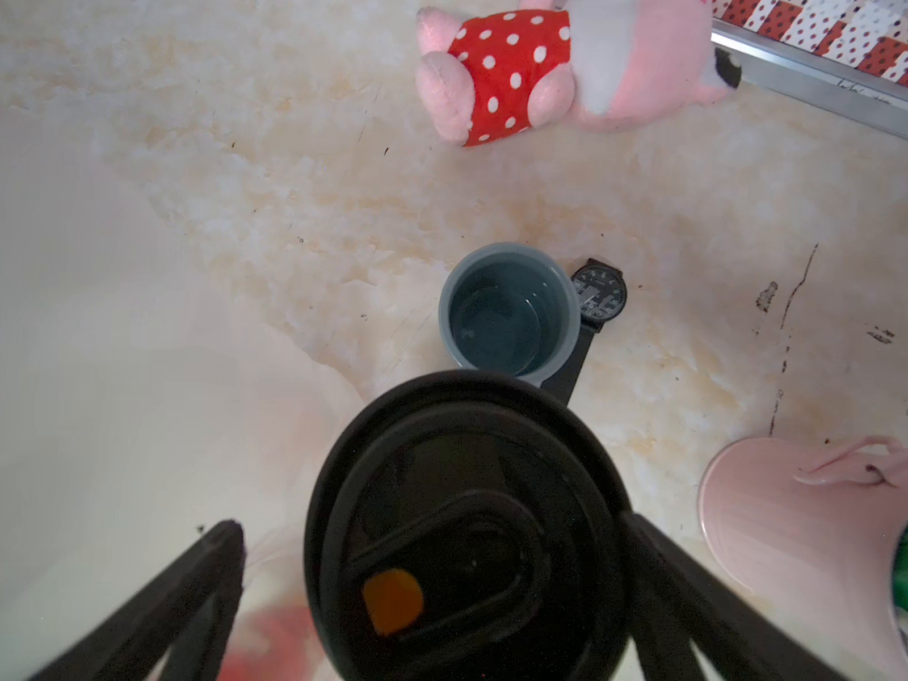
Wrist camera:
To keep clear of the short grey-blue cup, which way should the gripper head, left or right, from the camera's view? Format: JSON
=> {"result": "left"}
Nudging the pink plush so it sits nearer the image's vertical centre line means moving it which way, right or left? Format: JSON
=> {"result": "left"}
